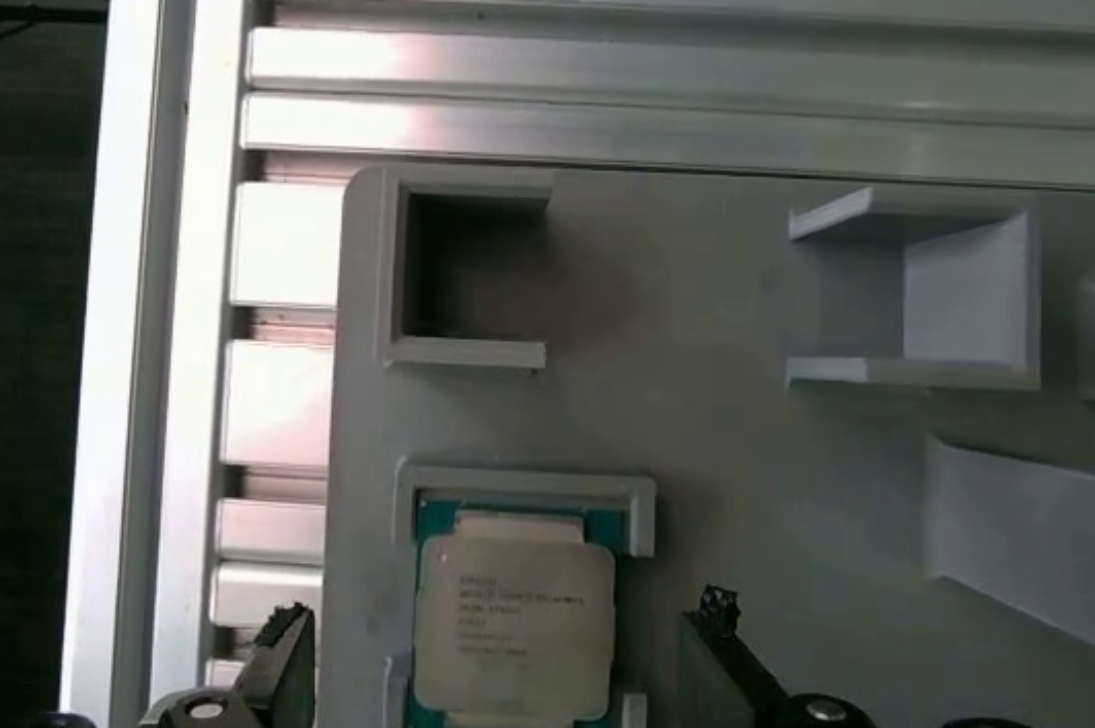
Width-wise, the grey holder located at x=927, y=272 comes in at 0.05 metres.
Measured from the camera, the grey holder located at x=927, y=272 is 0.18 metres away.
